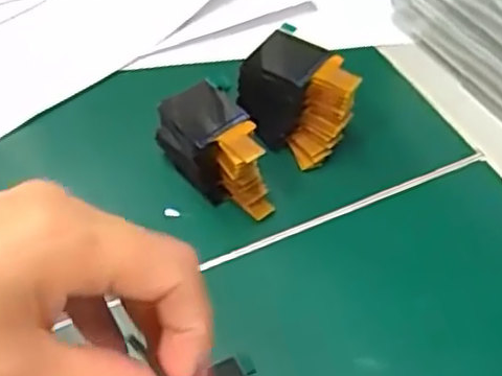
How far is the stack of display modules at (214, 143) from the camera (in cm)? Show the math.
Endpoints: (164, 98), (273, 212)
Real span ≈ 7.2 cm
Span in pixels = √((273 - 164)² + (212 - 98)²) = 158 px
Focal length ≈ 690 px
Depth = focal length × real span / span in pixels = 690 × 7.2 / 158 = 31.4 cm
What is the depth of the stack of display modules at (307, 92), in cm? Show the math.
Endpoints: (243, 61), (347, 127)
Real span ≈ 5.9 cm
Span in pixels = √((347 - 243)² + (127 - 61)²) = 123 px
Depth = focal length × real span / span in pixels = 690 × 5.9 / 123 = 33.1 cm
